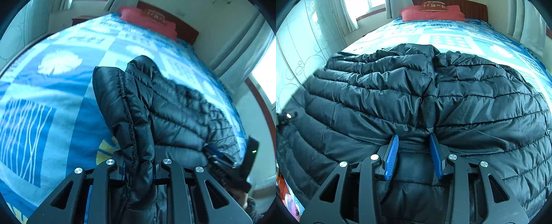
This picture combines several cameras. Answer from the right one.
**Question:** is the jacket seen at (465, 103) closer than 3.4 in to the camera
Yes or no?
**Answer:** No.

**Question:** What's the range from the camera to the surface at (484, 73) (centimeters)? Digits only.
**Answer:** 13.9

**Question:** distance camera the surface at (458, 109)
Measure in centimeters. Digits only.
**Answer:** 11.7

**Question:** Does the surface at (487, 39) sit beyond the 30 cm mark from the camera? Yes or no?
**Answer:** Yes.

